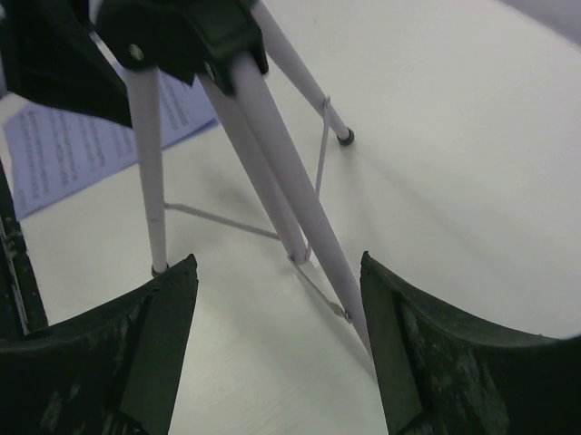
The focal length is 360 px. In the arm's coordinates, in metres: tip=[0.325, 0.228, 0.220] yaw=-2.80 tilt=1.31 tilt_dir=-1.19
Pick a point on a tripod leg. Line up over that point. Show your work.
Tripod leg: pixel (142, 83)
Where the gripper would land: (320, 332)
Error right in the image ≈ -0.055 m
Error up in the image ≈ 0.076 m
Image right, in the arm's axes = (cos(yaw), sin(yaw)) = (cos(-2.80), sin(-2.80)) = (-0.942, -0.335)
Image up, in the arm's axes = (-sin(yaw), cos(yaw)) = (0.335, -0.942)
Move = error right × image right + error up × image up = -0.055 × (-0.942, -0.335) + 0.076 × (0.335, -0.942) = (0.077, -0.053) m
New position = tip + move = (0.325, 0.228) + (0.077, -0.053) = (0.402, 0.175) m
Distance to move = √(0.077² + (-0.053)²) = 0.093 m
Lined up to begin with (within 0.02 m)? 0.093 ≥ 0.02, so no
